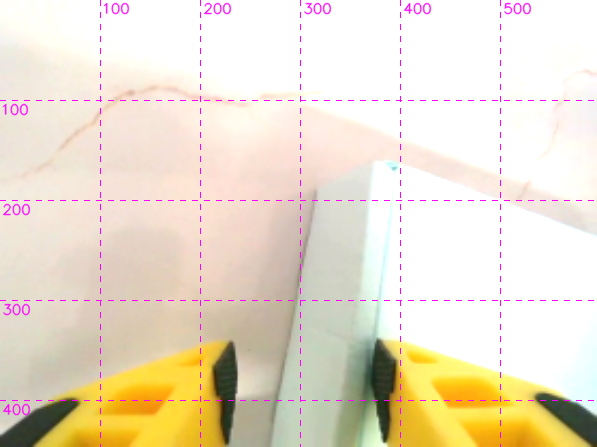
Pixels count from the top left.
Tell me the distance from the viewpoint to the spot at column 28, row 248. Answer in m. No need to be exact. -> 0.10 m.
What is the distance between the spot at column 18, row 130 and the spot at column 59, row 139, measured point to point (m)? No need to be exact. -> 0.01 m.
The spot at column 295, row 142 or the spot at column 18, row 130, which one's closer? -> The spot at column 18, row 130.
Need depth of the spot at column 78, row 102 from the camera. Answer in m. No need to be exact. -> 0.11 m.
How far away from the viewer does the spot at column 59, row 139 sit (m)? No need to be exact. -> 0.10 m.
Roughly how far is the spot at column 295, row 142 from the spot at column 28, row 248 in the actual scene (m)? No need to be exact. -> 0.09 m.
